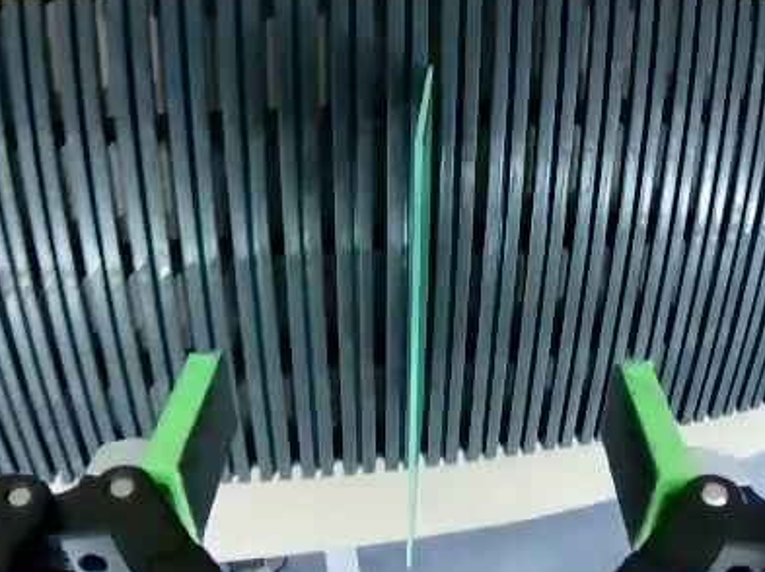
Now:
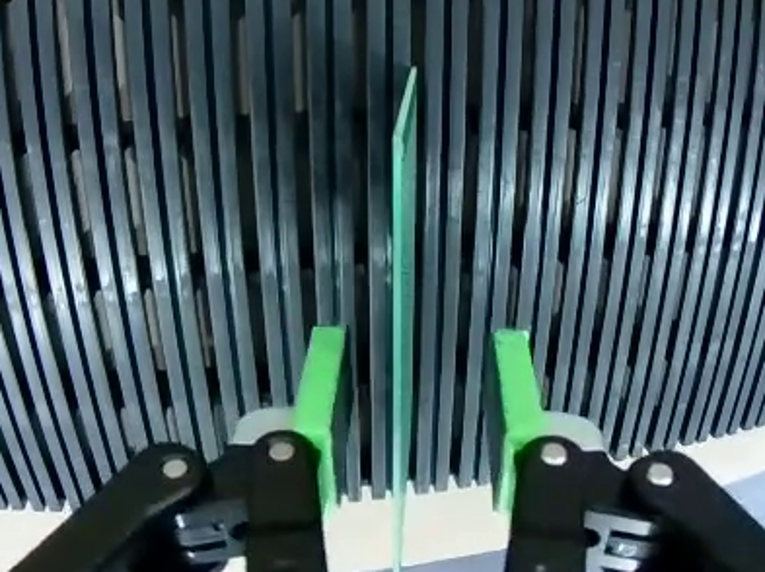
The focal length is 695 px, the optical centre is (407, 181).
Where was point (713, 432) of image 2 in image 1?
[709, 413]
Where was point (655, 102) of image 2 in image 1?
[656, 99]
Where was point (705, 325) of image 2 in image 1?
[702, 310]
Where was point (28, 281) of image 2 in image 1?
[65, 265]
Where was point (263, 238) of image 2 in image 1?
[288, 224]
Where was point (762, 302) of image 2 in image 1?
[756, 289]
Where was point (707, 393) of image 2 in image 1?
[704, 376]
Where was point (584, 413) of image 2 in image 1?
[587, 392]
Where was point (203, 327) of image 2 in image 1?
[231, 309]
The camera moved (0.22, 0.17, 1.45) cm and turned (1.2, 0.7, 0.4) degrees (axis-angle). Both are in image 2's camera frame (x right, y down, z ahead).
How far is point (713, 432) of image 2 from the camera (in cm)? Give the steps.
In image 1: (709, 413)
Lens distortion: too large to triangulate
Depth: about 25.5 cm
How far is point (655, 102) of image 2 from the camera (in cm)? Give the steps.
In image 1: (656, 99)
Lens distortion: too large to triangulate
Depth: about 20.2 cm
